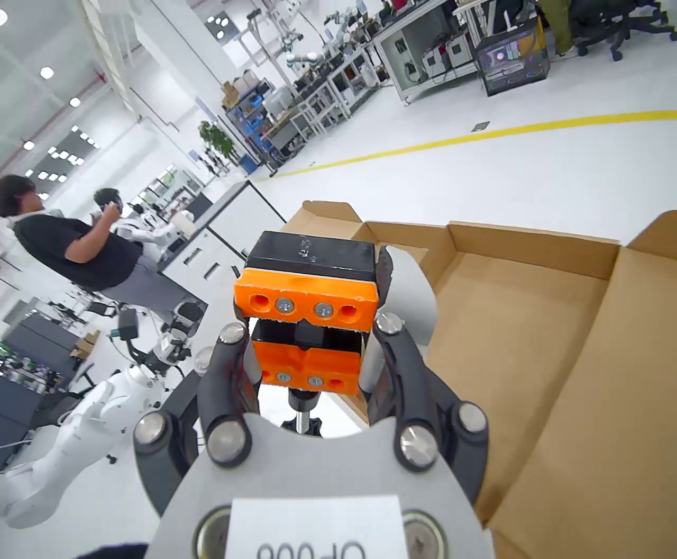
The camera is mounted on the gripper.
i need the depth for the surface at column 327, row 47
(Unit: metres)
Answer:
4.07 m
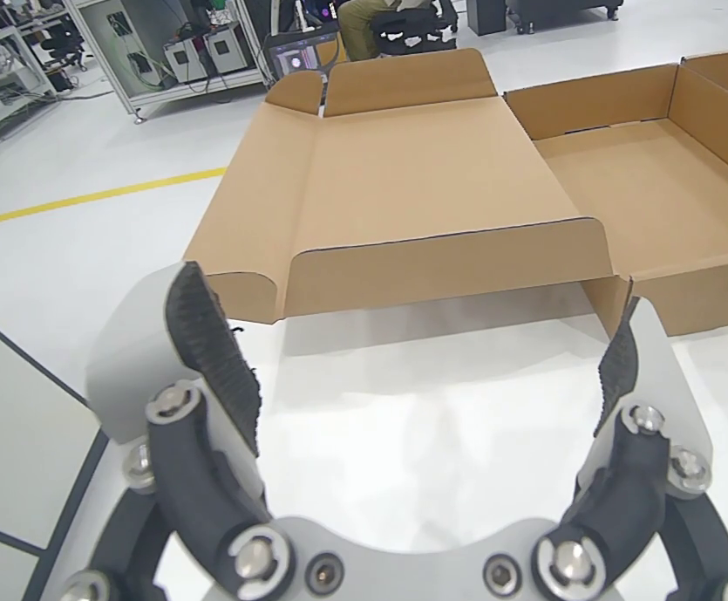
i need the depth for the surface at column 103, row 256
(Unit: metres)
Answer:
1.90 m
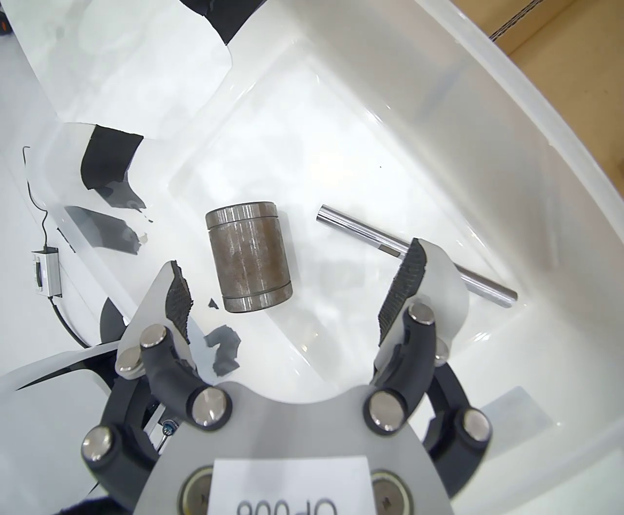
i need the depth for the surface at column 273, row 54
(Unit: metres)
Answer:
0.19 m
